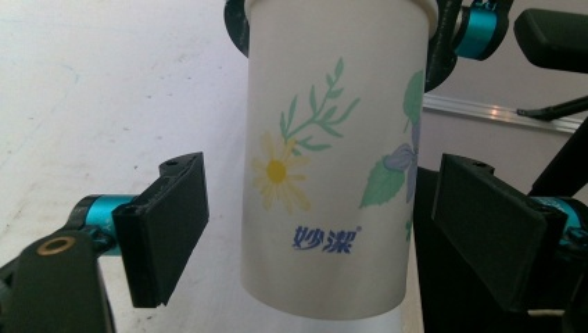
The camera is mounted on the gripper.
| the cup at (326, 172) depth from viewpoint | 82 millimeters |
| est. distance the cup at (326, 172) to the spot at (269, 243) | 26 millimeters |
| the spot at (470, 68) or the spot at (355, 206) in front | the spot at (355, 206) |
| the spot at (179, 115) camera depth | 268 millimeters |
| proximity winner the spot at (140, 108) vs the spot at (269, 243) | the spot at (269, 243) |
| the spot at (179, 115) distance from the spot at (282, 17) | 209 millimeters |
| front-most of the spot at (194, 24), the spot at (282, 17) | the spot at (282, 17) |
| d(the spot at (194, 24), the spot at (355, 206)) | 359 millimeters |
